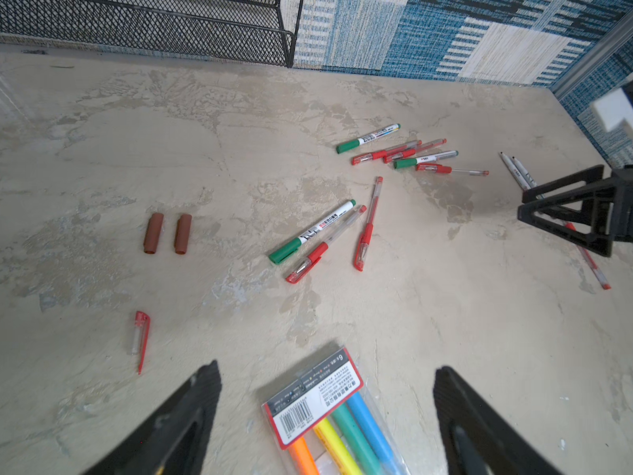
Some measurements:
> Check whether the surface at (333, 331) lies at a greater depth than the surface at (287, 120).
No
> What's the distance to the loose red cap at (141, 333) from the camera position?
10.2 inches
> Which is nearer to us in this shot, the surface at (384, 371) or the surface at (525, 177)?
The surface at (384, 371)
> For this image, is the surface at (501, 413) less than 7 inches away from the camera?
No
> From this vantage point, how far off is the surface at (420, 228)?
15.2 inches
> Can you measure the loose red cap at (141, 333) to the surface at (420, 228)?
14.0 inches
